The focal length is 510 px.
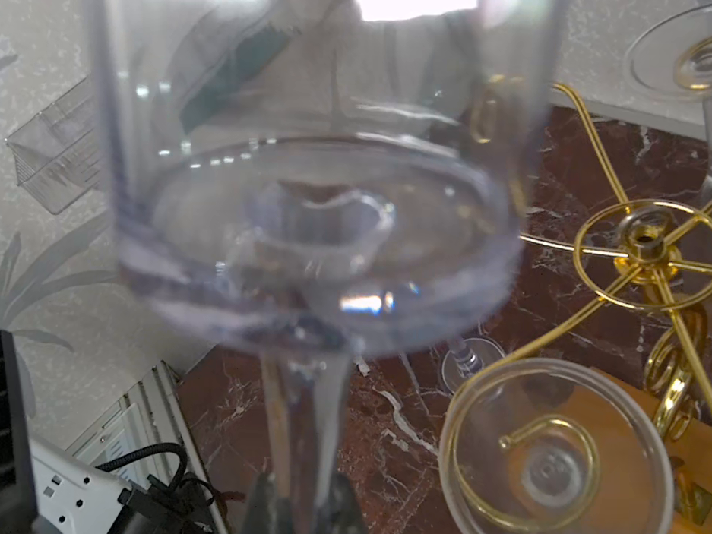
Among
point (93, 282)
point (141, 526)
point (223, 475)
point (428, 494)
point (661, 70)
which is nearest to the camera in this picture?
point (661, 70)

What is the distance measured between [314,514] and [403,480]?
521 millimetres

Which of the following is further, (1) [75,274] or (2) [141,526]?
(1) [75,274]

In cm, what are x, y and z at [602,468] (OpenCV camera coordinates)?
(7.8, 5.9, 18.6)

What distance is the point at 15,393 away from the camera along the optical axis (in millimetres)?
128

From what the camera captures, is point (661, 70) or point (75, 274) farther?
point (75, 274)

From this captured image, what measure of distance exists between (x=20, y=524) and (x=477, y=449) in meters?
0.15

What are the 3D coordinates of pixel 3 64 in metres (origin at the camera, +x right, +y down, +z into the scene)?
(-0.426, -0.228, 0.550)

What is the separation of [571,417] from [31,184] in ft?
2.22

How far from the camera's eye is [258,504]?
86 mm

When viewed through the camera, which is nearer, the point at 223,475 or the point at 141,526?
the point at 141,526

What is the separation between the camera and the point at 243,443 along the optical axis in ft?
2.25

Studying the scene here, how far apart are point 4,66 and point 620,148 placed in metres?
0.79

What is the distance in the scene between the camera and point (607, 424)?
0.19 meters

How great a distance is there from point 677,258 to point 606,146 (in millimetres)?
535

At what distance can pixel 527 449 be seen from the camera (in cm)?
20.0

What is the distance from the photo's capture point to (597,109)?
2.515ft

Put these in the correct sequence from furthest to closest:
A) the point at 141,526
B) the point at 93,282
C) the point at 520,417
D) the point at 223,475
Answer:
the point at 93,282, the point at 223,475, the point at 141,526, the point at 520,417

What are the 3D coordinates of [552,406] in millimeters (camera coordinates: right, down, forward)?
(69, 45, 202)

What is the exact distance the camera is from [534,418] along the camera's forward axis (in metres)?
0.20

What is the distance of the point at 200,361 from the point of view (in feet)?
2.67

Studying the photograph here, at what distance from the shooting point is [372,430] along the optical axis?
622mm

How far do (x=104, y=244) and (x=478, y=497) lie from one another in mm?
673
